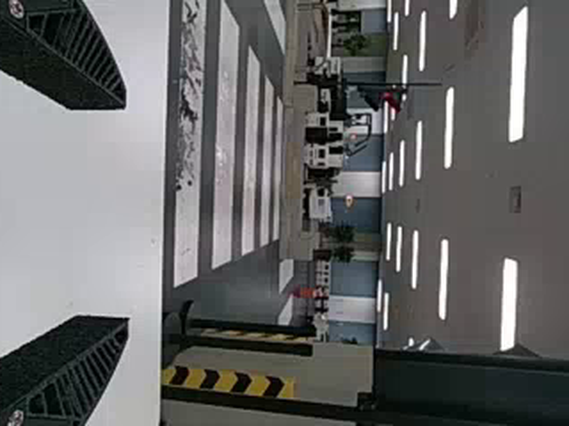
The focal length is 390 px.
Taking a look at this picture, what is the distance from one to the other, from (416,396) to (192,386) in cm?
132.2

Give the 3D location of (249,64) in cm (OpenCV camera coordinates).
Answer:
(-37.1, -157.8, 407.6)

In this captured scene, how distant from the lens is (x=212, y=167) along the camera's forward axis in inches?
120.02

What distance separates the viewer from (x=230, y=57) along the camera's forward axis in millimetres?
3398

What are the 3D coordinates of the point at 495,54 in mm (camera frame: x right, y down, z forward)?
(2412, -1828, 4474)

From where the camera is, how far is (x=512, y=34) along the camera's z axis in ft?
13.162

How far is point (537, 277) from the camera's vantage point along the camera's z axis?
333.6cm

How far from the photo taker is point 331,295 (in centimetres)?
1361.8

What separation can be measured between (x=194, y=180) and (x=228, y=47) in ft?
4.476

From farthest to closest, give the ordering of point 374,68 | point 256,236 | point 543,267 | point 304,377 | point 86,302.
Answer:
point 374,68 > point 256,236 > point 543,267 > point 304,377 > point 86,302

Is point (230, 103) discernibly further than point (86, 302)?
Yes

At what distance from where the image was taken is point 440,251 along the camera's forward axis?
645.2cm

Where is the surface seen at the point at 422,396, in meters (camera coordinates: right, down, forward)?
(0.494, 0.662, 1.400)

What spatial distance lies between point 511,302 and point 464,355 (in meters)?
2.757

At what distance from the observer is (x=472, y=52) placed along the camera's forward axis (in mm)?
5254

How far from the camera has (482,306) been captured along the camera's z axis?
14.773 feet

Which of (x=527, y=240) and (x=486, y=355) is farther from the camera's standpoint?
(x=527, y=240)

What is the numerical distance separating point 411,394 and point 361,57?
1244.0 cm

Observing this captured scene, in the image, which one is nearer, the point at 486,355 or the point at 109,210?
the point at 109,210

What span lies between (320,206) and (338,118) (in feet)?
8.063

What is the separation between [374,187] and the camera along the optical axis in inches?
510.49

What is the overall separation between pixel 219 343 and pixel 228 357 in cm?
38.7

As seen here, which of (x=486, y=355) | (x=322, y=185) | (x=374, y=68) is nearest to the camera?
(x=486, y=355)
